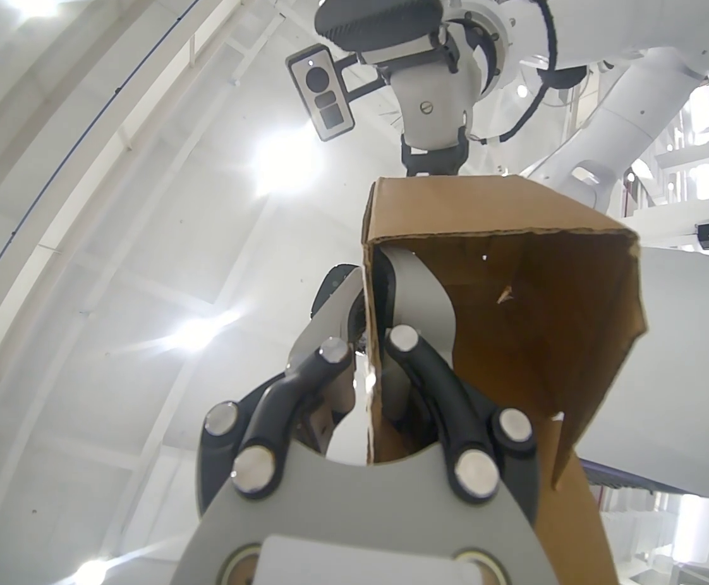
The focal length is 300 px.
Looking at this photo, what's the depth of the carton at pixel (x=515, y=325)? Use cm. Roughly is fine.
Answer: 17 cm
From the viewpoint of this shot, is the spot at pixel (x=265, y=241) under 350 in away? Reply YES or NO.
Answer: YES
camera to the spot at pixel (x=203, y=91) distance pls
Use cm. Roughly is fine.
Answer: 375 cm
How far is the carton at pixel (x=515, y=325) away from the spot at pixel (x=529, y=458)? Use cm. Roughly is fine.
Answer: 12 cm
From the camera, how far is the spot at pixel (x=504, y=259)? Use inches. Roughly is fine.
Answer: 7 in
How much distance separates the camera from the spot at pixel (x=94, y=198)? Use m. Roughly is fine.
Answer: 3.60 m
